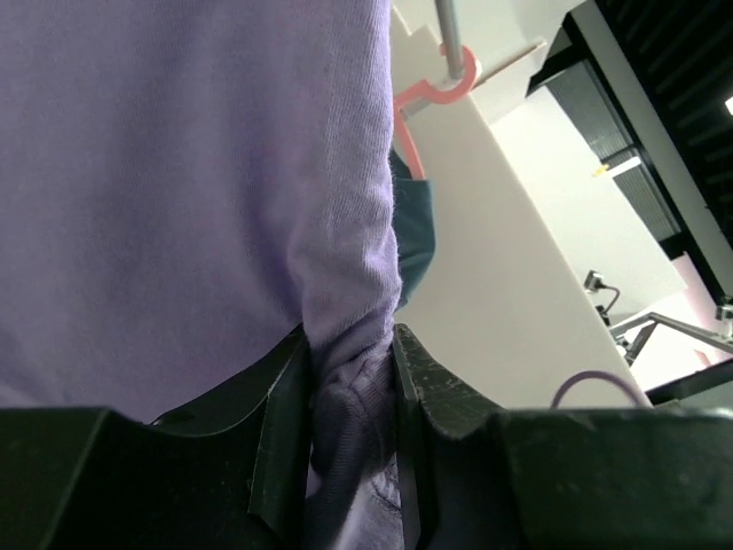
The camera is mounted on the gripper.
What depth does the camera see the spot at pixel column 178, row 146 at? 15.0 centimeters
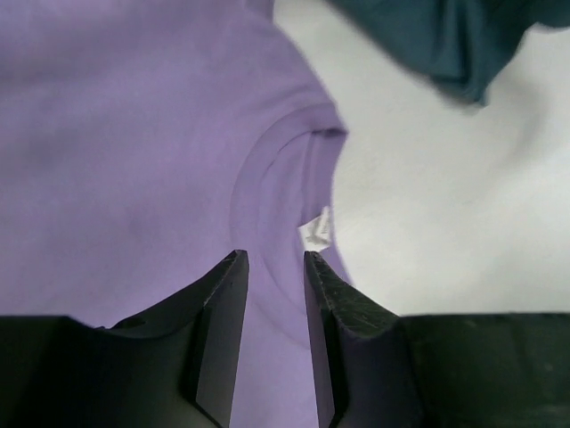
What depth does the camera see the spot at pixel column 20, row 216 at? 20.2 centimeters
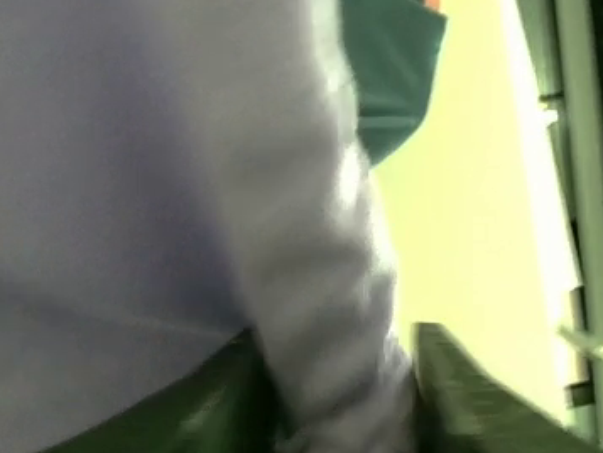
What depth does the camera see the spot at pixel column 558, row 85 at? 399.8 centimeters
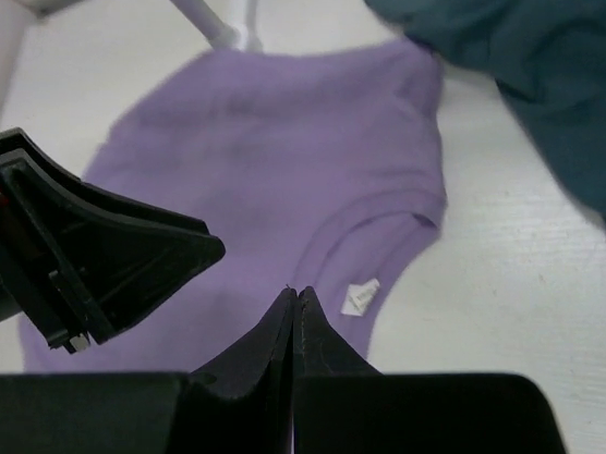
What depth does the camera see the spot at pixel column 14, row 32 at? 78.7 centimeters
